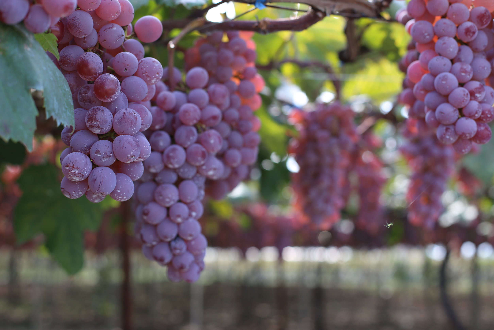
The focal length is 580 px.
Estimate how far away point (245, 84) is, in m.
0.568
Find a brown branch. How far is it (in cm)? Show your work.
Location: (257, 24)
Edge pixels: (163, 27), (325, 15)
Size in the image = sqrt((325 - 163)**2 + (27 - 15)**2) = 162 px
Real size ~ 14.5 cm
Distance = focal length * real size / size in the image = 580 * 14.5 / 162 = 51.9 cm
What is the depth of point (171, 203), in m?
0.484
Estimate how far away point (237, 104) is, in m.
0.569
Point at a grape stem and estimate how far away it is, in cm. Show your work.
Location: (174, 46)
Edge pixels: (170, 89), (196, 18)
Size in the image = sqrt((196 - 170)**2 + (89 - 18)**2) = 76 px
Real size ~ 6.8 cm
Distance = focal length * real size / size in the image = 580 * 6.8 / 76 = 51.9 cm
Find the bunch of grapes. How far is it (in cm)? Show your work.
Location: (195, 156)
Edge pixels: (169, 277), (232, 31)
Size in the image = sqrt((232 - 169)**2 + (277 - 31)**2) = 254 px
Real size ~ 22.1 cm
Distance = focal length * real size / size in the image = 580 * 22.1 / 254 = 50.5 cm
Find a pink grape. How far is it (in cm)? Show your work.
Location: (76, 166)
Edge pixels: (61, 166), (92, 166)
Size in the image = 92 - 61 = 31 px
Real size ~ 2.0 cm
Distance = focal length * real size / size in the image = 580 * 2.0 / 31 = 37.4 cm
